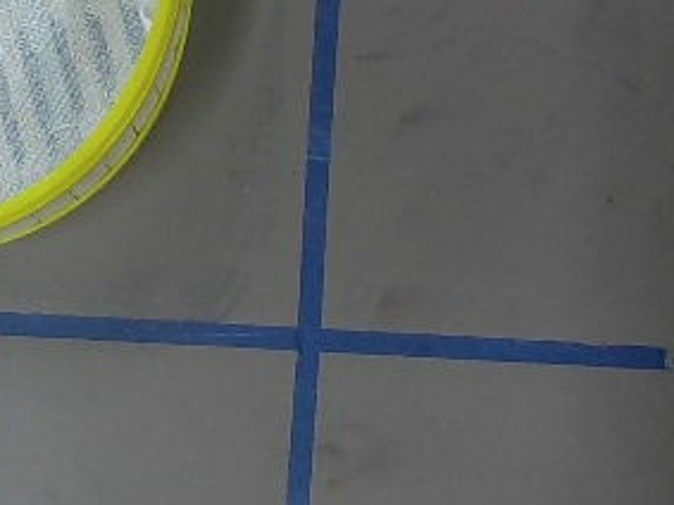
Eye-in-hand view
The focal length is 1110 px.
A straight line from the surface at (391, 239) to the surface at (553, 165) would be 7.5 cm long.
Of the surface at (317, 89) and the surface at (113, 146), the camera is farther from the surface at (317, 89).
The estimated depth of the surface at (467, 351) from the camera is 48.2 cm.
